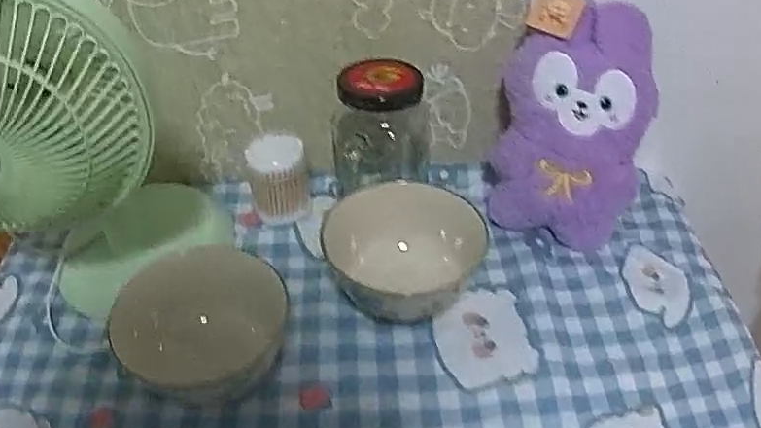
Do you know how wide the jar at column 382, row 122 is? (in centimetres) Around 7.6 centimetres.
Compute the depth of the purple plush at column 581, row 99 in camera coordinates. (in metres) Around 0.430 metres.
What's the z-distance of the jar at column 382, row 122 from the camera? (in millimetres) Around 458 millimetres.
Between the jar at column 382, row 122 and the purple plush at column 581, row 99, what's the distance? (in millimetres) Around 168 millimetres.
